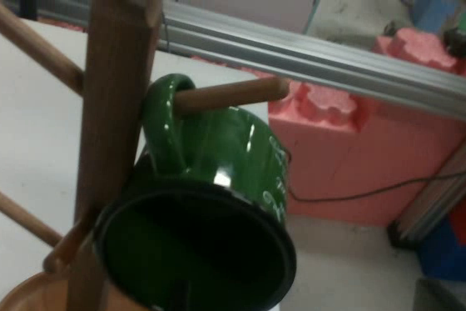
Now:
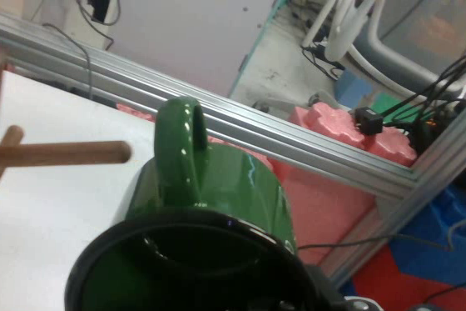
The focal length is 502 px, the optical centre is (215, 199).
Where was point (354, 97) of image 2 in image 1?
[436, 20]
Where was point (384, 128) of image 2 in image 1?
out of view
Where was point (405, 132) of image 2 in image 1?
out of view
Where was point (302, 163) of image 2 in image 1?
[390, 96]
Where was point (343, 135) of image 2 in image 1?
[432, 61]
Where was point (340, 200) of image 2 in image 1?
[433, 132]
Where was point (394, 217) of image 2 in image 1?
out of view
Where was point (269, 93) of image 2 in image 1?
[340, 28]
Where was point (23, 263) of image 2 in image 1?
hidden
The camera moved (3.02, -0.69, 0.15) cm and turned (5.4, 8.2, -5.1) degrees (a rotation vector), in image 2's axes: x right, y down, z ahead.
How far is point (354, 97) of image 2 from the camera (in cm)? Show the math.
In image 1: (436, 20)
Lens distortion: small
With the camera's turn undone = (436, 20) rotated by (-5.4, -8.2, 5.1) degrees = (362, 95)
Shift in x = 362 - 354 = 8 px, too small to triangulate
Estimated depth ≈ 291.7 cm
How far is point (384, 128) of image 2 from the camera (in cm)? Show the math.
In image 1: out of view, so can't triangulate
Estimated depth ≈ 131.6 cm
